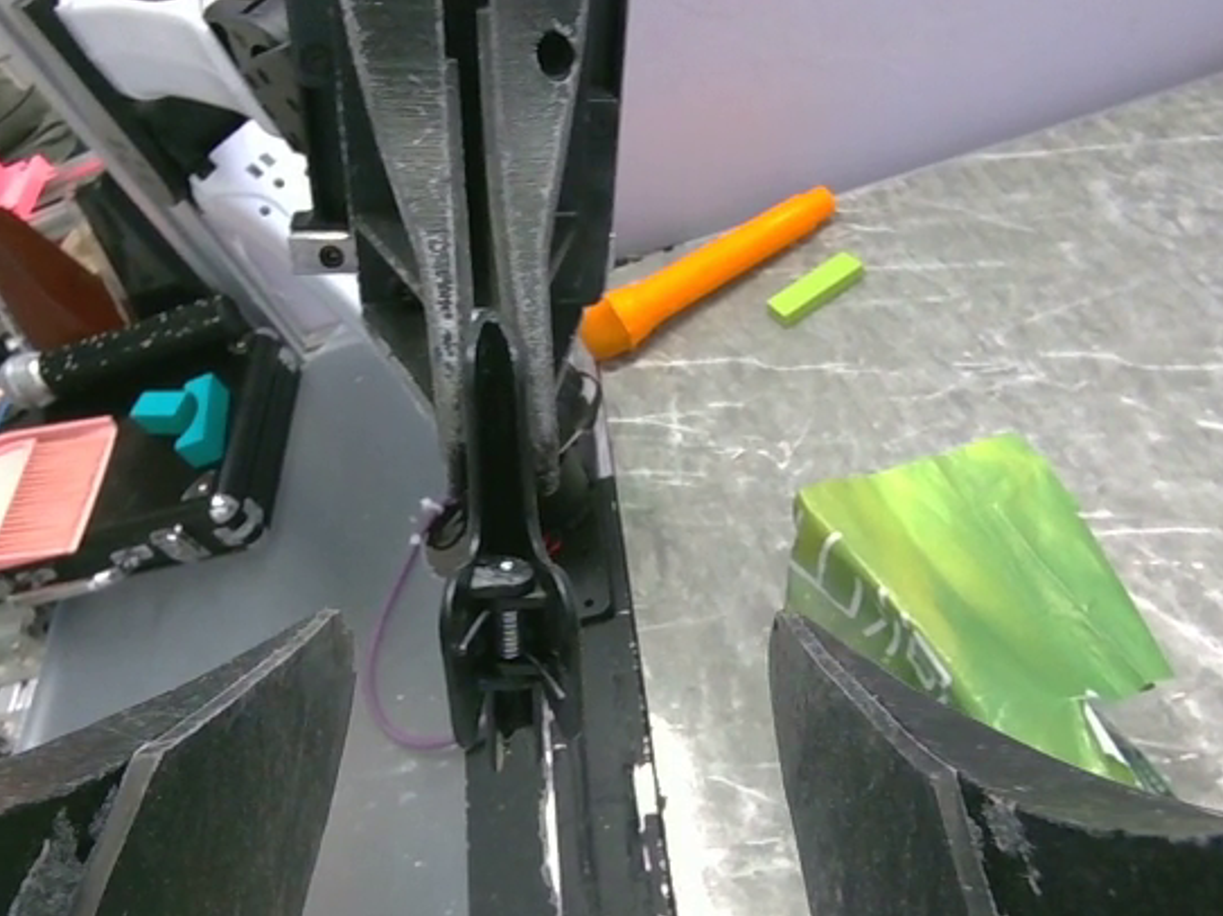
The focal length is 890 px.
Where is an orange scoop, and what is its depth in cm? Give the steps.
Location: (630, 312)
Edge pixels: (587, 342), (825, 187)
Apparent span = sqrt((825 - 587)^2 + (342 - 187)^2) = 284 px
Real span: about 23.2 cm
Depth = focal length * real span / apparent span = 890 * 23.2 / 284 = 72.7 cm
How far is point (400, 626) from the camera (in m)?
0.634
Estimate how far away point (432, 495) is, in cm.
69.6
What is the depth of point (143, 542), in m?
0.695
